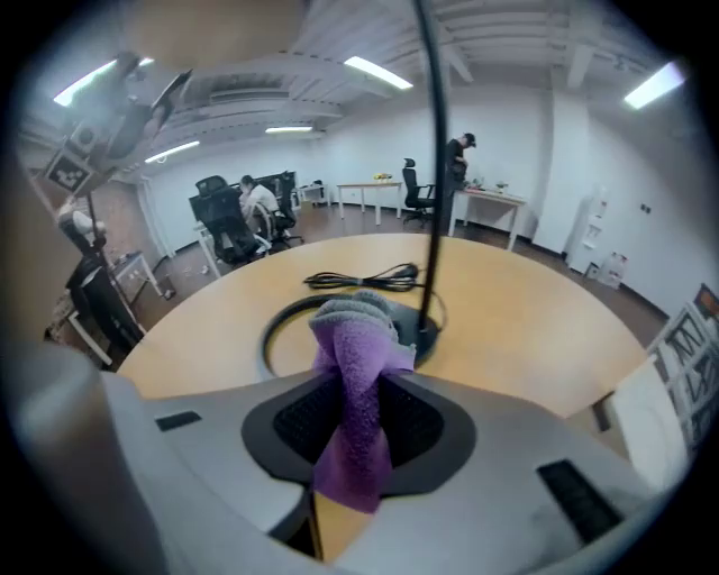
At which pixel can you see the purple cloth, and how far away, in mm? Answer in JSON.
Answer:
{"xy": [358, 388], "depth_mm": 89}

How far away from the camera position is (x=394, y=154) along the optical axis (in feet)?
10.147

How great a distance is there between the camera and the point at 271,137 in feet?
11.922

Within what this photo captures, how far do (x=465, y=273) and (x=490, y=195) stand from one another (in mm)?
2295

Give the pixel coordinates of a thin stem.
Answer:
(439, 169)

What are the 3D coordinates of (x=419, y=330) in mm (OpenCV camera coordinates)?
(63, 52, 173)

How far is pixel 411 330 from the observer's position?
0.175m

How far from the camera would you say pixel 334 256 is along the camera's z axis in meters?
0.391

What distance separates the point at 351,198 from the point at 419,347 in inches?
208.51

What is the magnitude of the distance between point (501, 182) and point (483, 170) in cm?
36.2

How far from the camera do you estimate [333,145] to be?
406.1 cm

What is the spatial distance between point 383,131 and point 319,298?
433.7 cm

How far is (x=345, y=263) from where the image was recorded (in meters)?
0.361

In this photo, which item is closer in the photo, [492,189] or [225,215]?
[225,215]

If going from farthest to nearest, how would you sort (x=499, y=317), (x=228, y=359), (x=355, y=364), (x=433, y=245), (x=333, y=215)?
(x=333, y=215), (x=499, y=317), (x=228, y=359), (x=433, y=245), (x=355, y=364)

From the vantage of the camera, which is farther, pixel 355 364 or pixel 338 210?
pixel 338 210

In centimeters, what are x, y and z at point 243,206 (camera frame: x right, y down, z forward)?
(-116.4, -76.3, 138.6)

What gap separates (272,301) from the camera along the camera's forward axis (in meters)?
0.264

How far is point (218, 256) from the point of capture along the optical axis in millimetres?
1365
